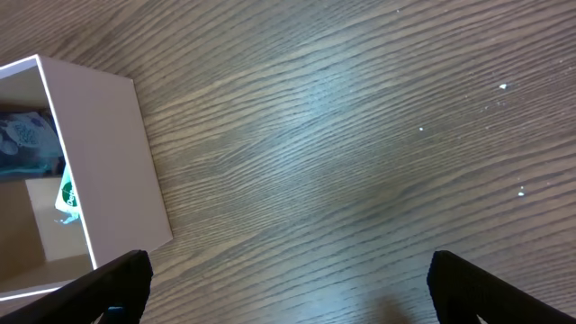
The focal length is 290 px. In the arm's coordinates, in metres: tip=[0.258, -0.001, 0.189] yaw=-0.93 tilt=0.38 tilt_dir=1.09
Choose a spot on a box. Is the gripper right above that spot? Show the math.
Box: pixel (52, 251)
Where the gripper would land: (321, 179)
Error right in the picture ≈ -0.334 m
Error up in the picture ≈ -0.104 m
Picture right, in the arm's axes = (cos(yaw), sin(yaw)) = (cos(-0.93), sin(-0.93)) = (0.598, -0.802)
Picture up, in the arm's axes = (-sin(yaw), cos(yaw)) = (0.802, 0.598)
Move = error right * picture right + error up * picture up = -0.334 * (0.598, -0.802) + (-0.104) * (0.802, 0.598) = (-0.283, 0.206) m
Target = tip + move = (0.258, -0.001) + (-0.283, 0.206) = (-0.025, 0.205) m
Length of the move = sqrt((-0.283)^2 + 0.206^2) = 0.350 m
Lined up (within 0.02 m)? 0.350 >= 0.02, so no
